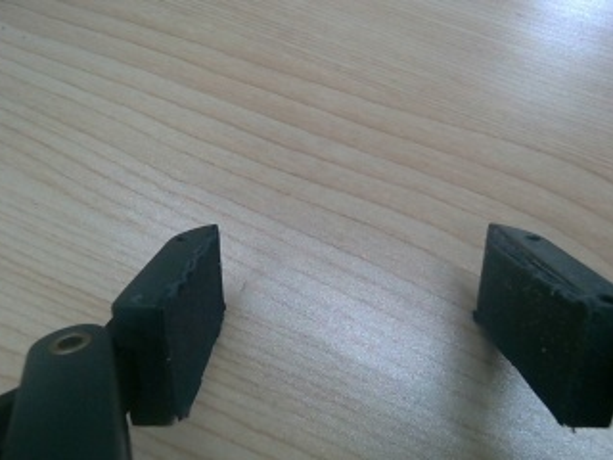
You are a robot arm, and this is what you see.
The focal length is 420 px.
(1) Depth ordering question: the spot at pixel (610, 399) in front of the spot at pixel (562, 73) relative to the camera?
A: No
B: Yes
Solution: B
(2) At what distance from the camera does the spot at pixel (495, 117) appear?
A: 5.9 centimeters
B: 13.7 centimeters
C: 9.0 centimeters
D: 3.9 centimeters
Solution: B
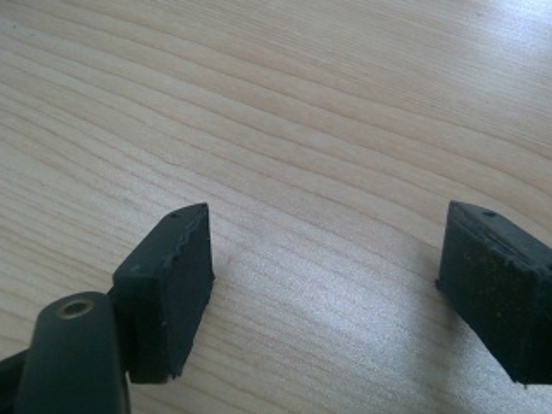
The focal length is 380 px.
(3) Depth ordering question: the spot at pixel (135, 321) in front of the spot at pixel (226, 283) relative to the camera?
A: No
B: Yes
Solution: B
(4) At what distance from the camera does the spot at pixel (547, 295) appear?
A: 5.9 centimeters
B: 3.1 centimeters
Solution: A
